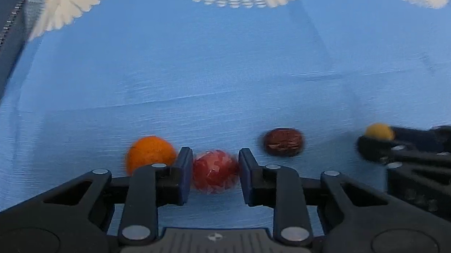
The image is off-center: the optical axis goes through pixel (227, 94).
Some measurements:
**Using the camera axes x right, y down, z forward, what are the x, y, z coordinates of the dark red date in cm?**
(4.9, 4.0, 19.5)

